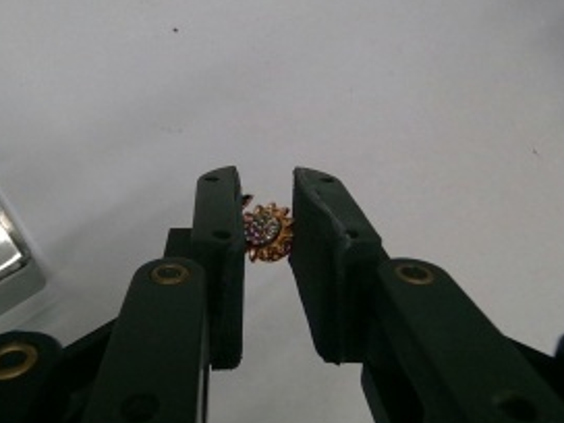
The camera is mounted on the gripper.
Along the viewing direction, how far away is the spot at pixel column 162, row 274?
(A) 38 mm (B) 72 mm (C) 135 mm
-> B
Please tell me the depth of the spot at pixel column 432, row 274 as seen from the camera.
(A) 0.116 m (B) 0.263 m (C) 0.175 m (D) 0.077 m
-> D
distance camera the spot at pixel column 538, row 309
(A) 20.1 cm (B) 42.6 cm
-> A
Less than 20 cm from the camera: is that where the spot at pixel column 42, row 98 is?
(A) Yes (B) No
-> A
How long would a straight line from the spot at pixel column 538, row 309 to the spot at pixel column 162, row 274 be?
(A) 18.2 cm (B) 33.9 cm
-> A
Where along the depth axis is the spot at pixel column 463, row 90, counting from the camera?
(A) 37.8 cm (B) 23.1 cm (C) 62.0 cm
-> B
